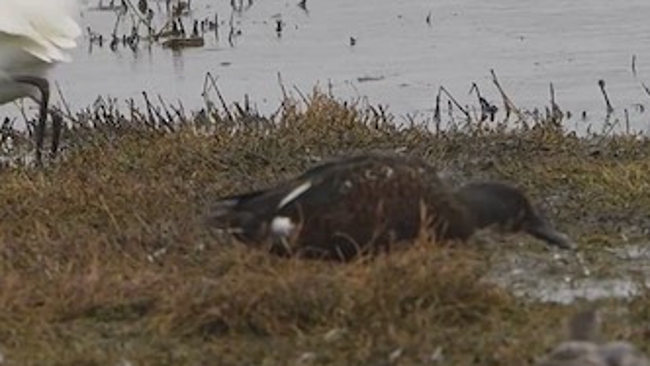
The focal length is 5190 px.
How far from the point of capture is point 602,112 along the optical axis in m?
24.6

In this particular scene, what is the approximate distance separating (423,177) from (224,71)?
10027mm

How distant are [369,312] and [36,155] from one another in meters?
6.05

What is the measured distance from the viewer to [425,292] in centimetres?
1612

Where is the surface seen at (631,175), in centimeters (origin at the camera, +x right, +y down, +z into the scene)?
(119, -3, 2015)

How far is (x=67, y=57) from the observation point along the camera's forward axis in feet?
72.3

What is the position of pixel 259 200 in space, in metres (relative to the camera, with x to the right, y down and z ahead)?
(-0.22, 0.06, 17.63)

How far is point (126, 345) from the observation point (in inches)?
629

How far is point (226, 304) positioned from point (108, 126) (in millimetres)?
7016

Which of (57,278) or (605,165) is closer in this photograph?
(57,278)

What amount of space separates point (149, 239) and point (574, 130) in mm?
5882

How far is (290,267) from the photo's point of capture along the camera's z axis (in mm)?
16770

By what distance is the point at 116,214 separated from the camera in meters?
18.9

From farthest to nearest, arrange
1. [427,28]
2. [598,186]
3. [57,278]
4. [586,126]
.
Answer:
[427,28]
[586,126]
[598,186]
[57,278]

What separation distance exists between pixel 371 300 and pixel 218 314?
0.47 meters

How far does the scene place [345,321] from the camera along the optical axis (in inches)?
628

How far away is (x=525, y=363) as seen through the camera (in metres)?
15.2

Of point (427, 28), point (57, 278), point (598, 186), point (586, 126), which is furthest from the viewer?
point (427, 28)

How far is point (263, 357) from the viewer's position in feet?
51.3

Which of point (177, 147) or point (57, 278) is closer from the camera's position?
point (57, 278)

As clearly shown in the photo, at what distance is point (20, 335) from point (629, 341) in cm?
190

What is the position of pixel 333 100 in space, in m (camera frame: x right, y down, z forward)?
(0.04, -0.36, 22.72)

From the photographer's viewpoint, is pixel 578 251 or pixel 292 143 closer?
pixel 578 251
